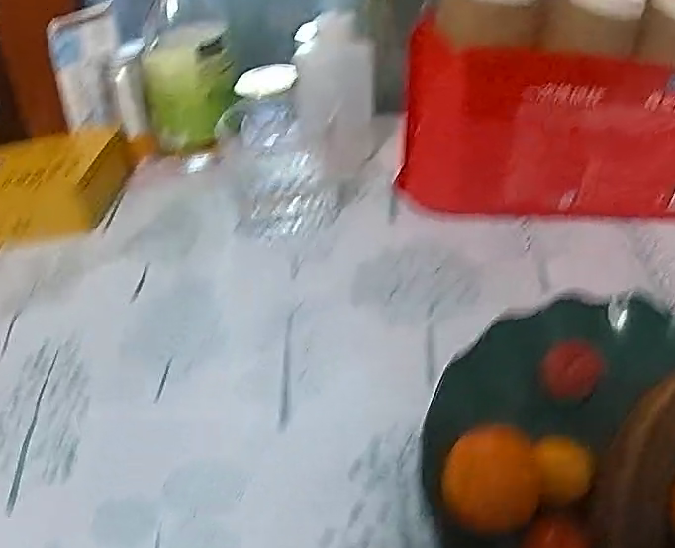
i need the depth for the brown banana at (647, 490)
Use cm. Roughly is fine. 23 cm
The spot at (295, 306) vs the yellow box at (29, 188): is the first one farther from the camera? no
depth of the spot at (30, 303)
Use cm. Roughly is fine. 42 cm
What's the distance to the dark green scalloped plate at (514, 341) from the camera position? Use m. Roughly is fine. 0.32 m
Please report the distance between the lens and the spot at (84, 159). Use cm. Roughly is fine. 48 cm
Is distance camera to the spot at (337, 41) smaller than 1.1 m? yes
